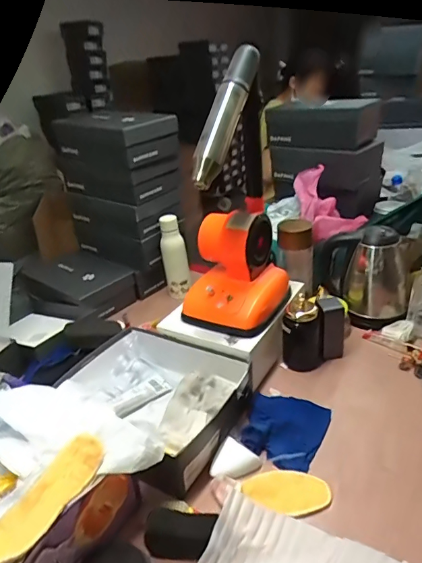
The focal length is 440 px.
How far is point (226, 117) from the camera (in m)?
0.729
